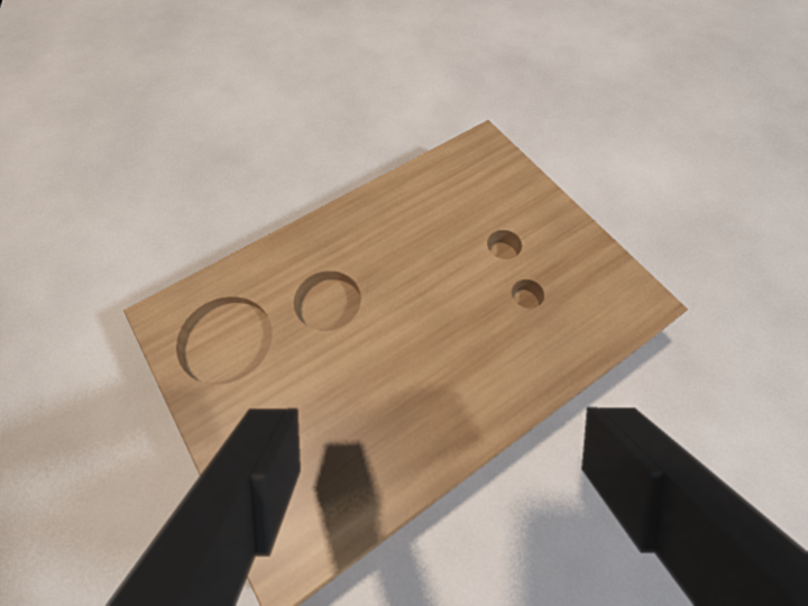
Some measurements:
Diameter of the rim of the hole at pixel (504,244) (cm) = 1.2
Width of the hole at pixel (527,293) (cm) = 1.1
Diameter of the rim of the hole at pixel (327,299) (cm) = 2.2
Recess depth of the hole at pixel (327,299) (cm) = 0.6
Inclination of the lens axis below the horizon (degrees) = 64
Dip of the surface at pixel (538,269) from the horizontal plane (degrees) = 0
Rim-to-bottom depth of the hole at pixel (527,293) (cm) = 0.8
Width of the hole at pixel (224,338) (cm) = 3.0
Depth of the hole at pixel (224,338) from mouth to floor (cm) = 0.5
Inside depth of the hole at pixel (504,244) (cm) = 0.8
